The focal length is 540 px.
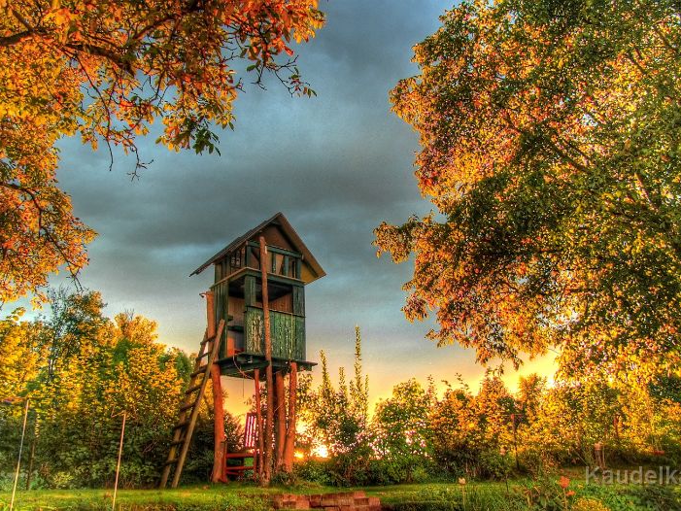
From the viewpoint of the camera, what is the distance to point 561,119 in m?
12.7

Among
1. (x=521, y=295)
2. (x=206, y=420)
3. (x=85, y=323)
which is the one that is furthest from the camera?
(x=85, y=323)

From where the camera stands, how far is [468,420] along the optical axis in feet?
57.6

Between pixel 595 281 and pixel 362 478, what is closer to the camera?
pixel 595 281

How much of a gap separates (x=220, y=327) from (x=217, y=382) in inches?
66.9

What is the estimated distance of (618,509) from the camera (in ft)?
35.0

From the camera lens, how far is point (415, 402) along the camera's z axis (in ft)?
58.2

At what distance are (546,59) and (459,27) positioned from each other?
2.74 meters

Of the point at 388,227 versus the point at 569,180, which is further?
the point at 388,227

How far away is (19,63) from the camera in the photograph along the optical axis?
8274mm

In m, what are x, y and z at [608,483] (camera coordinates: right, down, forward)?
(6.43, 5.47, 13.18)

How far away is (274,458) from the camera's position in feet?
51.6

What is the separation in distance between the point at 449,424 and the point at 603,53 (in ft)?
37.9

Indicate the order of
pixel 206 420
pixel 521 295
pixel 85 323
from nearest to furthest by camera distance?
pixel 521 295 → pixel 206 420 → pixel 85 323

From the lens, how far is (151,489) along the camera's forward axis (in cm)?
1420

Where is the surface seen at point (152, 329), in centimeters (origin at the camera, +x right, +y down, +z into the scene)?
(-1376, 543, 3897)

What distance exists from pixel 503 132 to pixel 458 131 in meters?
1.21

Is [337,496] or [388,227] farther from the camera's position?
[388,227]

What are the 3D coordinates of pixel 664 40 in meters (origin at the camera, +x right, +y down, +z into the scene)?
(6.72, -4.46, 11.42)

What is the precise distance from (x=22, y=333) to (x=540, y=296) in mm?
12414

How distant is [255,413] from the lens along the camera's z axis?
56.6 feet

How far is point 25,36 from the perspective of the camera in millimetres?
7584

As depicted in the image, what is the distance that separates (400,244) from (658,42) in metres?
7.87
